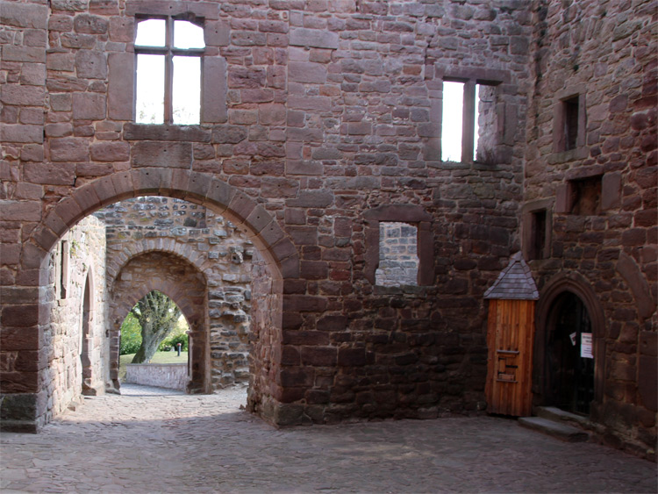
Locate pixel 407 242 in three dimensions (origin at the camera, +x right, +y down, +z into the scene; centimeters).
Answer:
(144, -8, 1259)

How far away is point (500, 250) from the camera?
8742 mm

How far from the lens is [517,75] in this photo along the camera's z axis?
28.9 ft

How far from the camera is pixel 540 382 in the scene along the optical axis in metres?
8.20

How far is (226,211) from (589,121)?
4.16m

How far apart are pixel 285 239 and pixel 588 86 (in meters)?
3.78

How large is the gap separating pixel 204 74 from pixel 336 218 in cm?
224

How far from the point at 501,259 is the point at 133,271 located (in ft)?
26.4

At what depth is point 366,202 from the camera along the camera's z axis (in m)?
8.27

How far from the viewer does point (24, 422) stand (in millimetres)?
7297

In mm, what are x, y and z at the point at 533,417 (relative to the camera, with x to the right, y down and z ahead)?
(2447, 2033, 8219)

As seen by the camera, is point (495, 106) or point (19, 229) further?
point (495, 106)

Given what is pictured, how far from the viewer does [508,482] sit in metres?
5.74

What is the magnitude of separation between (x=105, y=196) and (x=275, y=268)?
2066 millimetres

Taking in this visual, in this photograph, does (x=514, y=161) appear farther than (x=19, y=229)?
Yes

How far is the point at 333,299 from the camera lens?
8109 mm

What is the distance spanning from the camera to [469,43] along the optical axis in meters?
8.64

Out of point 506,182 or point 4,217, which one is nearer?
point 4,217

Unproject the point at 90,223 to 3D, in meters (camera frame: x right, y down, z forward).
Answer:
(-4.01, -0.40, 11.59)

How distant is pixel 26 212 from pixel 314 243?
3.18 meters

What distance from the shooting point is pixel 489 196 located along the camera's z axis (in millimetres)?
8734
